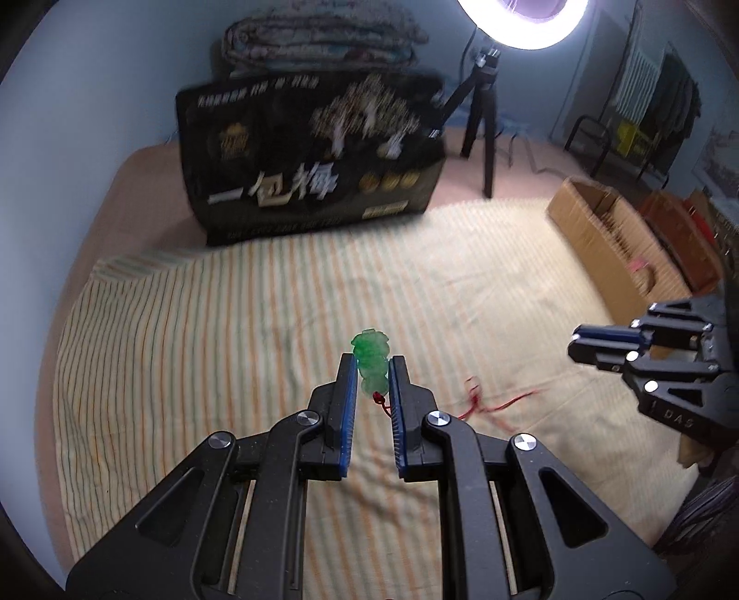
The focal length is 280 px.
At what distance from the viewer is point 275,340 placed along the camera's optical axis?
19.1 cm

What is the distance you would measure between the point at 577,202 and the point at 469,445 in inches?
12.94

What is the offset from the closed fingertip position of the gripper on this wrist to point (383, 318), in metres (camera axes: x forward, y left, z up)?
(0.083, -0.010, 0.015)

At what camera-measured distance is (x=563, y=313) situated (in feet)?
0.766

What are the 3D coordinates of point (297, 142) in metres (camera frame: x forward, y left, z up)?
(0.202, 0.059, 0.120)

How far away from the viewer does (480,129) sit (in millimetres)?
520

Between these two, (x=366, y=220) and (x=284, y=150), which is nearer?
(x=284, y=150)

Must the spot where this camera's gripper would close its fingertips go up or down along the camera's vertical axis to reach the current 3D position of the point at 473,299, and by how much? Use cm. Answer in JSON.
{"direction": "up", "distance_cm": 2.8}

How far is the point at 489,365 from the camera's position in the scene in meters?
0.197

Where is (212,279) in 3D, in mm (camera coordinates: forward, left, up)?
(212, 132, 10)

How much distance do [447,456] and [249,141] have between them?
232mm

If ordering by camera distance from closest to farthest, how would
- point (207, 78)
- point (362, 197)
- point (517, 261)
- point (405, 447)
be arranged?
point (405, 447), point (362, 197), point (517, 261), point (207, 78)

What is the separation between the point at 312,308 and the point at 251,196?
0.345 feet

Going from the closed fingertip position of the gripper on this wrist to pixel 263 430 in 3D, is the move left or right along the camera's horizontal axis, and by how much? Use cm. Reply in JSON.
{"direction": "left", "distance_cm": 6.6}

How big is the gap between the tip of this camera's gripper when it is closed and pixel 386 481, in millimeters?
83

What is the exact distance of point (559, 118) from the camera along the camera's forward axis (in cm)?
148.9

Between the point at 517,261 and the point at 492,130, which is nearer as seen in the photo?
the point at 517,261

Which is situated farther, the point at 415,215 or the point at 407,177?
the point at 415,215

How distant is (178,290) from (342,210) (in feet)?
0.533

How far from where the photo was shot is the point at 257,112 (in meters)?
0.174

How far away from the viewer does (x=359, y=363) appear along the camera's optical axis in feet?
0.391

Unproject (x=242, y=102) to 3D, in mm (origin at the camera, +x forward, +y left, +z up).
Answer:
(165, 97, 144)

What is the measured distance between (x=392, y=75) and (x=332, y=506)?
314 millimetres

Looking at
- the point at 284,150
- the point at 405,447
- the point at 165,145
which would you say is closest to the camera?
the point at 405,447

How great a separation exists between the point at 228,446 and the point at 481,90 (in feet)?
1.286

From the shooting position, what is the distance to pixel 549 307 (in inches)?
9.28

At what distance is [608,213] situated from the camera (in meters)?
0.336
